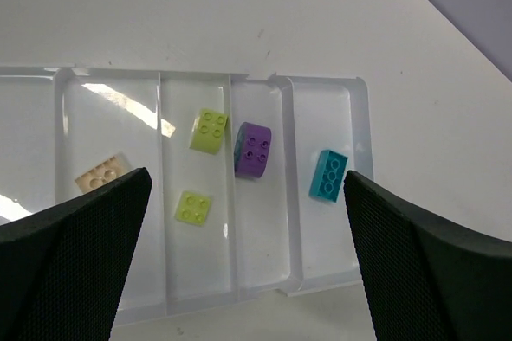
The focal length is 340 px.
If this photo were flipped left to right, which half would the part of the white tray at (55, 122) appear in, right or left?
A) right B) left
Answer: A
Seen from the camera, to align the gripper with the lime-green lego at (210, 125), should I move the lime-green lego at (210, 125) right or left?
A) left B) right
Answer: B
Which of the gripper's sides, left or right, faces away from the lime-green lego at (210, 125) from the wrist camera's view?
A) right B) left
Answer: A
